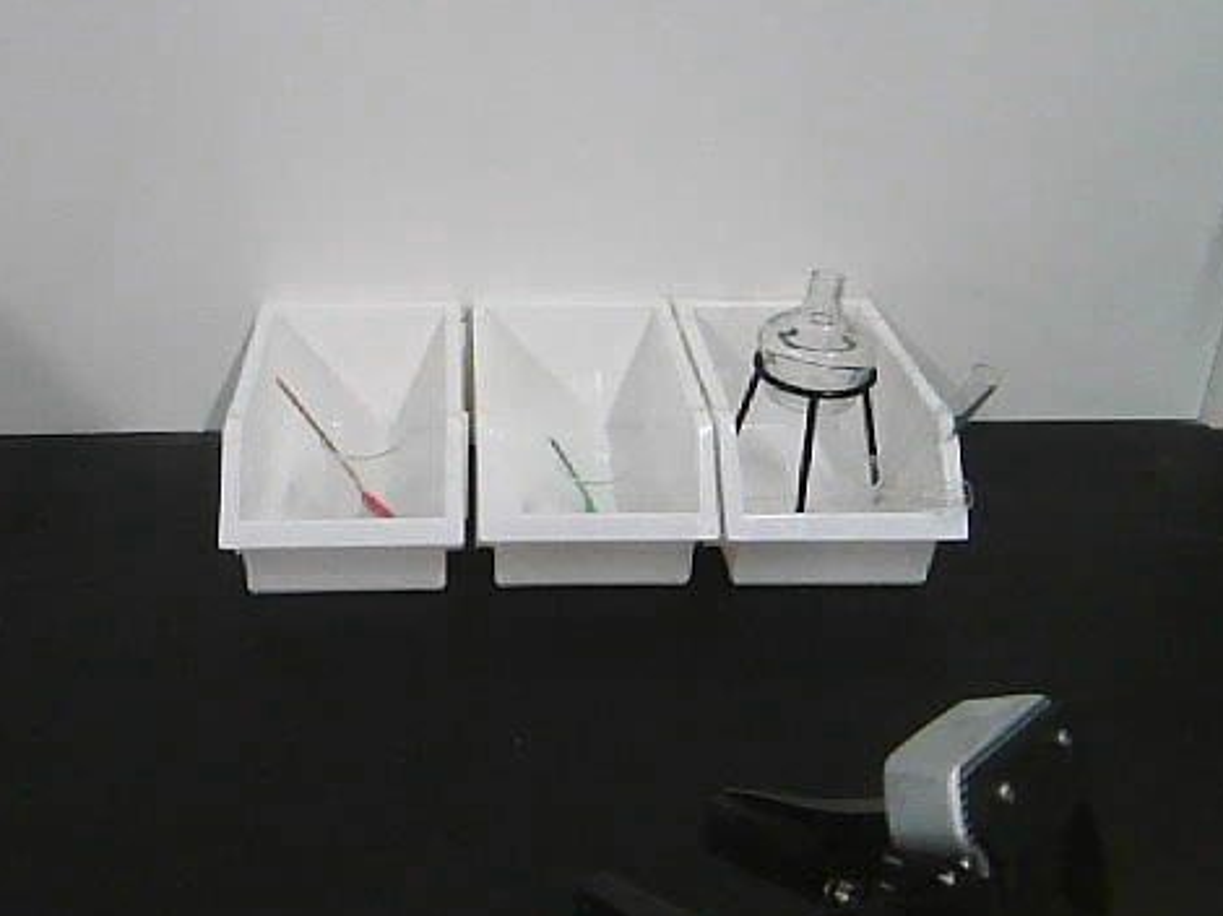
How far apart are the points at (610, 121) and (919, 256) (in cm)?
26.8
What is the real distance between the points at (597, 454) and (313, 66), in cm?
36.3
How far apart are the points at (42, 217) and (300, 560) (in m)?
0.341
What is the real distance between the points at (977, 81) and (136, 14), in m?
0.609
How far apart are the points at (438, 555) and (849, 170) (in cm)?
42.5
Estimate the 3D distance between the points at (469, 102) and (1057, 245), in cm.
47.4
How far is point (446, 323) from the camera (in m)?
0.981
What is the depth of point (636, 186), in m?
0.958
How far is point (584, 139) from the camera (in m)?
0.944
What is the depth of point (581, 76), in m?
0.925
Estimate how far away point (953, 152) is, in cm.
96.3
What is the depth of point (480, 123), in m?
0.939
